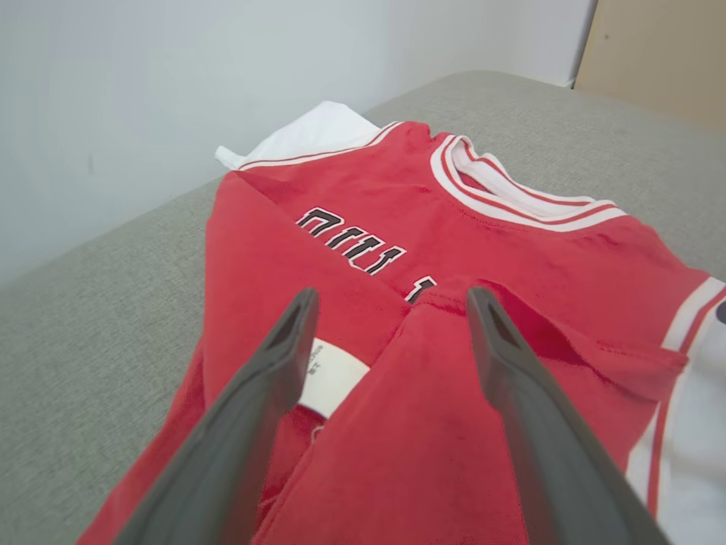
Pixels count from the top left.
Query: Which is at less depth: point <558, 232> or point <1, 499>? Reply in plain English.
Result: Looks like point <1, 499>.
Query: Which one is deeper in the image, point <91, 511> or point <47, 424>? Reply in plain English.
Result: Point <47, 424> is the more distant one.
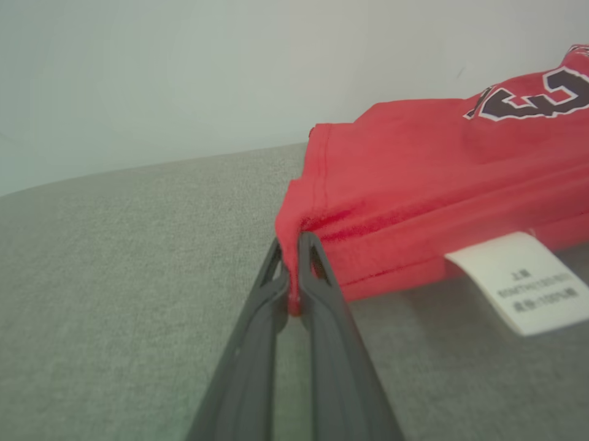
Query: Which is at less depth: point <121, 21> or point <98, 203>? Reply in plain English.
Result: Looks like point <98, 203>.
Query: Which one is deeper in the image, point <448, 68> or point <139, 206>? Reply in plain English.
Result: Point <448, 68> is the more distant one.
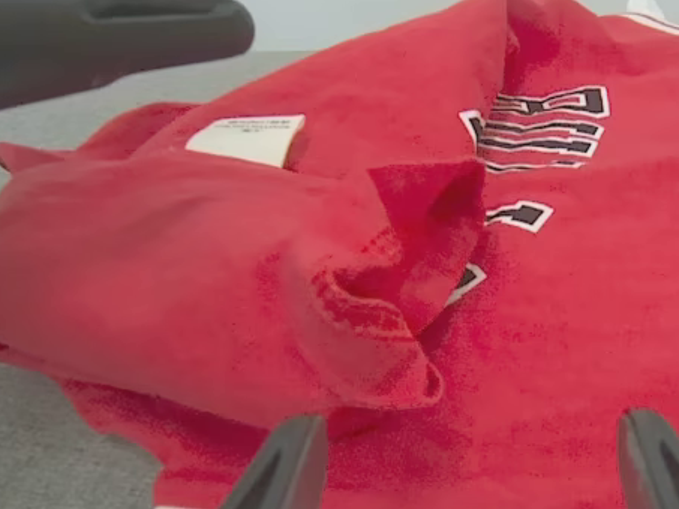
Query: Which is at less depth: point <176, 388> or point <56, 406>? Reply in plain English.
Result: Looks like point <176, 388>.
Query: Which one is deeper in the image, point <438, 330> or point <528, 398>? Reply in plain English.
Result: Point <438, 330> is the more distant one.
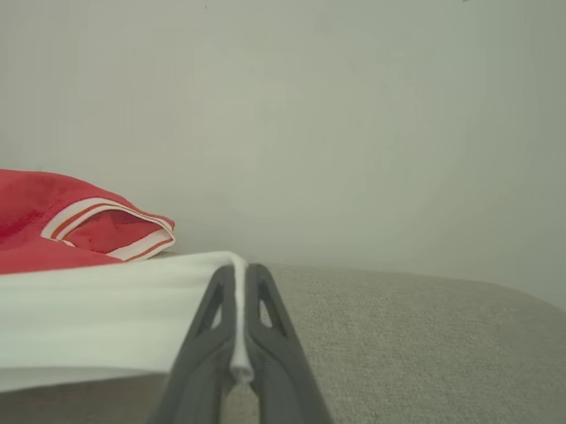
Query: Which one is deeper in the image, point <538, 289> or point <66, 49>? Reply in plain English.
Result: Point <538, 289> is the more distant one.
